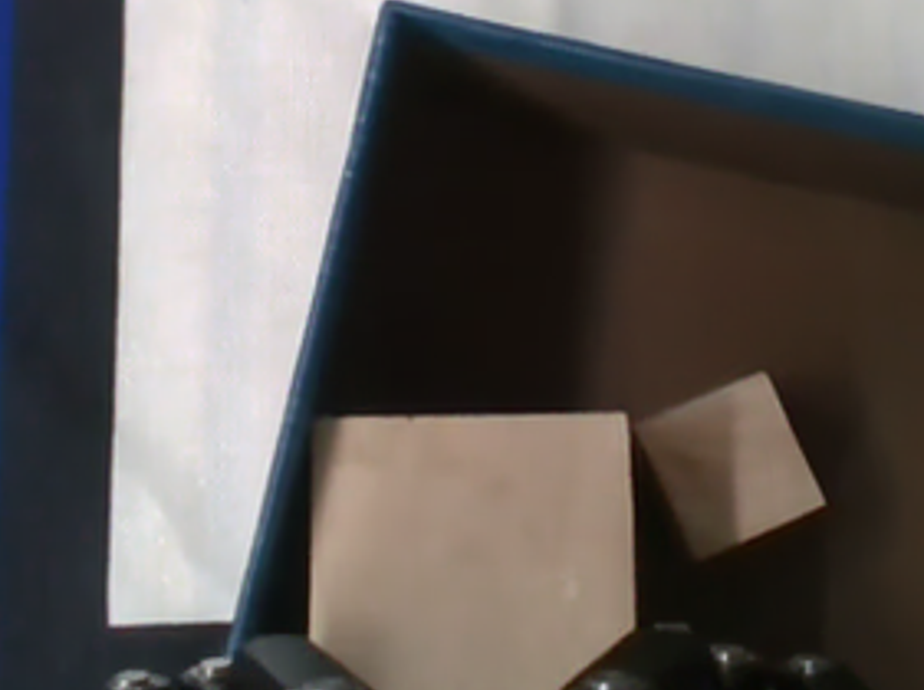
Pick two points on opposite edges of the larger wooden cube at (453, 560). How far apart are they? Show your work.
True span ≈ 5.9 cm
Edges: (309, 564), (631, 557)
Apparent span = √((631 - 309)² + (564 - 557)²) = 322 px
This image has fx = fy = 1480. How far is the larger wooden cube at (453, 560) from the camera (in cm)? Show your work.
Distance from the camera = focal length · true span / apparent span = 1480 · 5.9 / 322 = 27.1 cm
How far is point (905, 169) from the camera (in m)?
0.308
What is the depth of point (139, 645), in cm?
32.8
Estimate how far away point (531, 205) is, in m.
0.343
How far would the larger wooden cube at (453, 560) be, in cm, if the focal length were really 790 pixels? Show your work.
Distance from the camera = focal length · true span / apparent span = 790 · 5.9 / 322 = 14.5 cm
